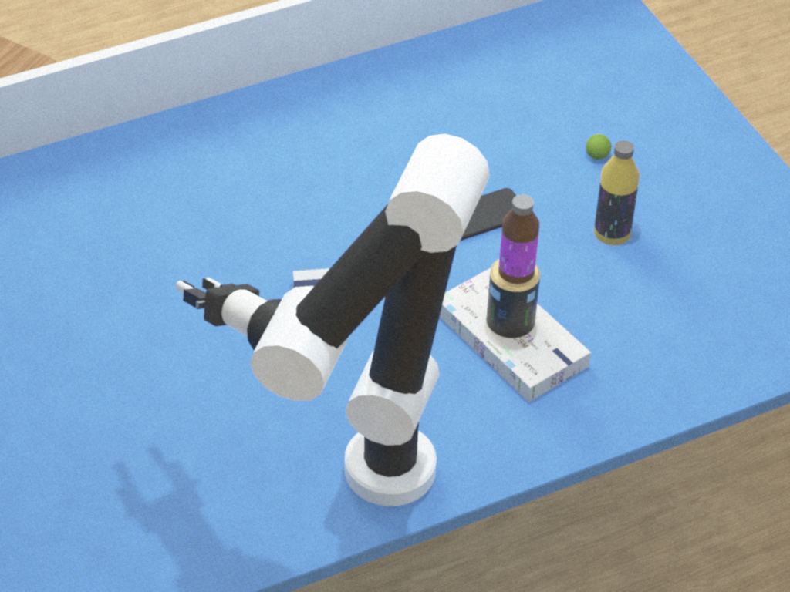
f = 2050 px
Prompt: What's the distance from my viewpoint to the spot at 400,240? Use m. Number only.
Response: 2.50

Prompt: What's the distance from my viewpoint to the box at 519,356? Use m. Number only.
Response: 3.04

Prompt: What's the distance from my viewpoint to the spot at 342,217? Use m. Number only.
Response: 3.28

